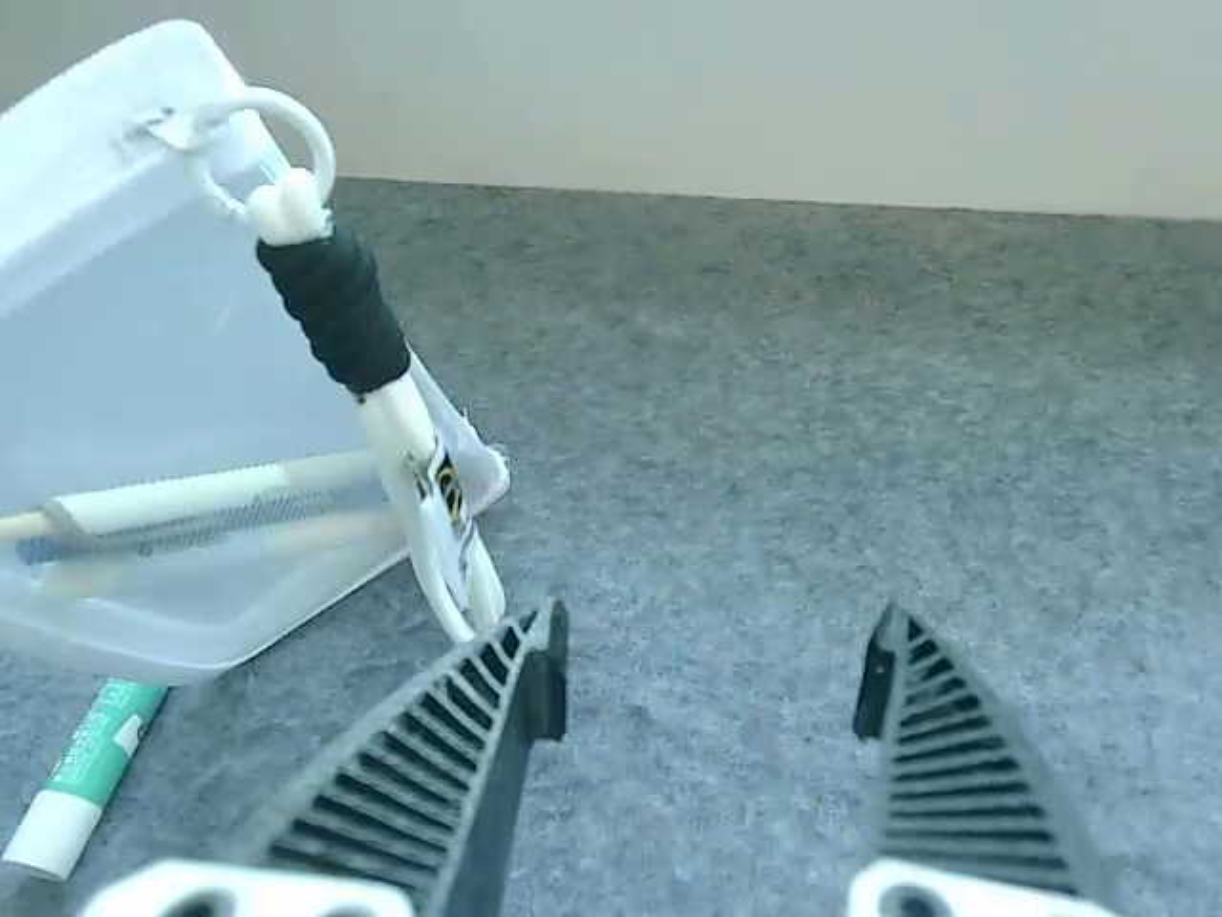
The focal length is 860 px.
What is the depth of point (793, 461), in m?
0.354
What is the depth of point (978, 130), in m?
0.431
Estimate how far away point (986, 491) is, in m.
0.333
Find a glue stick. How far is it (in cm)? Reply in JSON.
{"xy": [48, 841], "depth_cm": 26.5}
